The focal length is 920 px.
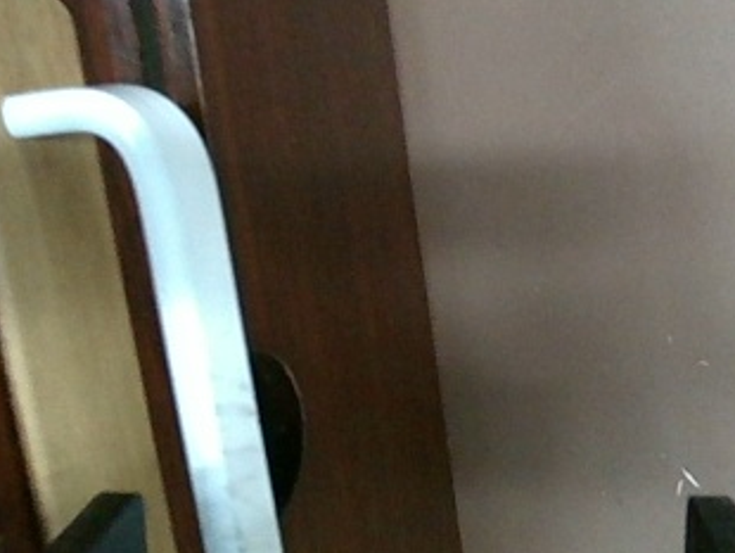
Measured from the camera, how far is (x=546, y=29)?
0.888ft

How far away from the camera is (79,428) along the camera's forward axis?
0.574 feet

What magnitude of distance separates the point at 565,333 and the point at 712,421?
53mm

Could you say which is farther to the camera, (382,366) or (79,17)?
(382,366)

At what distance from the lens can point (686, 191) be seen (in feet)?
0.87

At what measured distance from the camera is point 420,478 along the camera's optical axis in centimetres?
29.9

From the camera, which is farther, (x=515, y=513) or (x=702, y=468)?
(x=515, y=513)

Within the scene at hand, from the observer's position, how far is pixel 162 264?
0.507 feet

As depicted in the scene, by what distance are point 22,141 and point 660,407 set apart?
0.20m

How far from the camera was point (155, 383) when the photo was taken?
0.19m

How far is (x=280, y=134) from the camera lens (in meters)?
0.23

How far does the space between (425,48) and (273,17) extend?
77 millimetres

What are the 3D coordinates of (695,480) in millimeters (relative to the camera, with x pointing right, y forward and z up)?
(104, 287, -65)

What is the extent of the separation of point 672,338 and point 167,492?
15.9 cm

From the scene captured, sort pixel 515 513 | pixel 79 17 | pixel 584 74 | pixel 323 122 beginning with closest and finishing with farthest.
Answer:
pixel 79 17 → pixel 323 122 → pixel 584 74 → pixel 515 513

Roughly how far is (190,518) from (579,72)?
6.49 inches

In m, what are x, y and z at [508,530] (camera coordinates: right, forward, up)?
(0.049, 0.322, -0.087)

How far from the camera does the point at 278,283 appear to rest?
0.738ft

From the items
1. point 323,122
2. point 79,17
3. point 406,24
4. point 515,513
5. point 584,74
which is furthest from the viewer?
point 515,513

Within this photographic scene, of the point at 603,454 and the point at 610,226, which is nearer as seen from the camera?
the point at 610,226

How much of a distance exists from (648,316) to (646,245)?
0.02 metres

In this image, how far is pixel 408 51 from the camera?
0.29 metres

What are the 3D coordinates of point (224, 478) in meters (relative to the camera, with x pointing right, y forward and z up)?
(-0.023, 0.159, -0.033)
